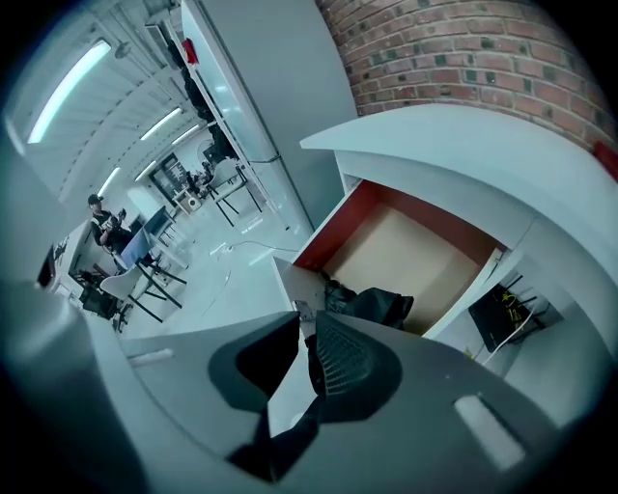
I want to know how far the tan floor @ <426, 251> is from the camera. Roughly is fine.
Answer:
25 cm
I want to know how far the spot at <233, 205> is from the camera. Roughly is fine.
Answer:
251 cm
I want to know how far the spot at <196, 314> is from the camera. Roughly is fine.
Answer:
102 cm
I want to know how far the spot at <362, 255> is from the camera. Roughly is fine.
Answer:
35 cm
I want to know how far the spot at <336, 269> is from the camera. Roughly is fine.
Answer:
38 cm
